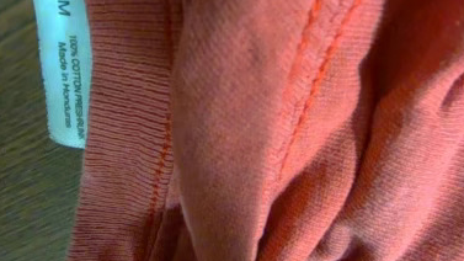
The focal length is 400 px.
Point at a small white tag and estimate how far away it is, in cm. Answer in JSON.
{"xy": [60, 9], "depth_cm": 7.7}
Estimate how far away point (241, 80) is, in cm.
7.1
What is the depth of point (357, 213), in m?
0.086
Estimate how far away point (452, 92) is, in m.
0.077
